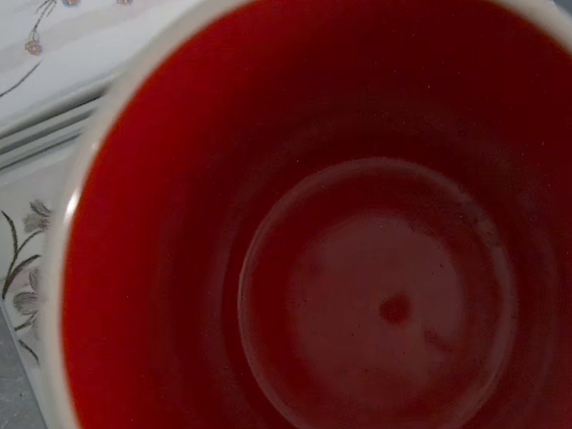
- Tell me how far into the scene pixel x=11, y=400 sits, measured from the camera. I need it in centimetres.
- ~60 centimetres
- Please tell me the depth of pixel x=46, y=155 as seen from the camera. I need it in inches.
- ~32 inches
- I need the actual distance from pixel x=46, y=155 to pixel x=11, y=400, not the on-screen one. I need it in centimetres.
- ~34 centimetres
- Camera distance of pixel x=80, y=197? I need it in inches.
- ~3 inches
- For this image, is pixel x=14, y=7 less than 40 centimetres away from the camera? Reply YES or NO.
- NO
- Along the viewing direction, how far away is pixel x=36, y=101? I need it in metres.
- ~0.76 metres
